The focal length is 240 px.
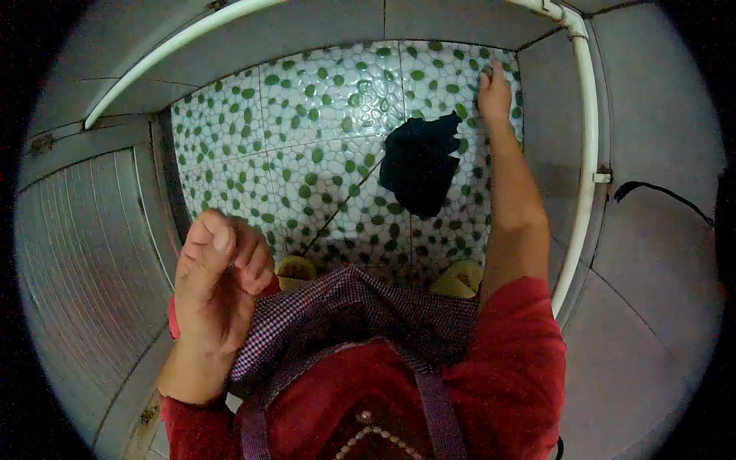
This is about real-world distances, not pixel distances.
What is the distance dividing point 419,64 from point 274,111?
1.071 feet

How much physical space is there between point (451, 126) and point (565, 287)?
37.6 centimetres

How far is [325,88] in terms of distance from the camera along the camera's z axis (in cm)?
42.2

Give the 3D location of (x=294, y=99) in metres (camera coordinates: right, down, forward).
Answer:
(-0.169, -0.269, 0.431)

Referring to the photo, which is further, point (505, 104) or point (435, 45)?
point (435, 45)

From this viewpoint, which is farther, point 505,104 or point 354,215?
point 354,215

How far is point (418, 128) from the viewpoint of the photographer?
0.448 meters

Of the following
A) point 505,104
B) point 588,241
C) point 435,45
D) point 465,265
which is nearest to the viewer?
point 588,241

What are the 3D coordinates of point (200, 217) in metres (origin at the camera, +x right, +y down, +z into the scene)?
(-0.126, -0.005, 0.137)

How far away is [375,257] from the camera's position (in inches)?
22.13

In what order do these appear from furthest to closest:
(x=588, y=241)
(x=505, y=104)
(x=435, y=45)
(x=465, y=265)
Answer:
(x=465, y=265), (x=435, y=45), (x=505, y=104), (x=588, y=241)

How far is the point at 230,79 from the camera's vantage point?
0.411 metres

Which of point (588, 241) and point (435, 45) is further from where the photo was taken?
point (435, 45)

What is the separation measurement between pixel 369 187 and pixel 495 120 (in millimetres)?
291

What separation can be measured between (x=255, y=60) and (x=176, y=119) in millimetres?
301

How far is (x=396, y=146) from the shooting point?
464 mm

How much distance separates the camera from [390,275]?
57.5 centimetres

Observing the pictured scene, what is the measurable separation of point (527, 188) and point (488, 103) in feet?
0.594

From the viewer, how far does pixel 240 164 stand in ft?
1.587

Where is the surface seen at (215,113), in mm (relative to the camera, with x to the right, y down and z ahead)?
(-396, -279, 440)

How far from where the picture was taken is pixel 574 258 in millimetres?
247

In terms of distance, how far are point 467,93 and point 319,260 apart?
522 millimetres

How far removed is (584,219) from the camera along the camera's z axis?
225mm
